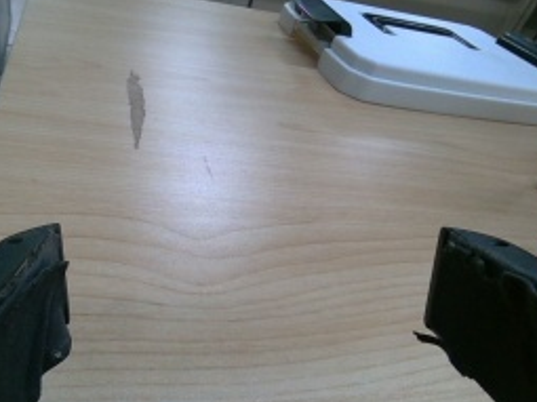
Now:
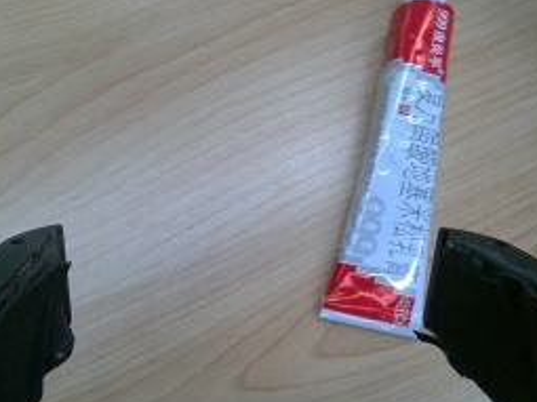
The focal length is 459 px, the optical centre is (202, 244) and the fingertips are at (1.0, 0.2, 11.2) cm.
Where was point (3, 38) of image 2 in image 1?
[228, 191]
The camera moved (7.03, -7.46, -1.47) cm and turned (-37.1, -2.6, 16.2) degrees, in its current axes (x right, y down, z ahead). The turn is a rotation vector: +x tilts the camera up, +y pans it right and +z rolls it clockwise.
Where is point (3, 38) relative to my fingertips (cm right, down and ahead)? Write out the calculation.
In image 1: (228, 191)
Lens distortion: small
With the camera's turn undone = (228, 191) rotated by (37.1, 2.6, -16.2) degrees = (187, -202)
Disparity in y = -202 - 38 = -240 px
Pixels from centre = -202 - 244 = -446 px
Depth = (focal length × move down - pixels from centre × move ahead) / disparity = (459 × (-7.46) - (-446) × (-1.47)) / (-240) = (-3424.14 - 655.62) / (-240) = -4079.76 / (-240) = 17.0 cm
Right of the camera = (x - centre x) × depth / focal length = (3 - 202) × 17.0 / 459 = -7.4 cm
Down from the camera = (y - centre y) × depth / focal length = (38 - 244) × 17.0 / 459 = -7.6 cm
From the fingertips = (right, down, depth) - fingertips = (-7.4, -7.6, 17.0) - (1.0, 0.2, 11.2) = (-8.4, -7.8, 5.8) cm
Between the fingers? no
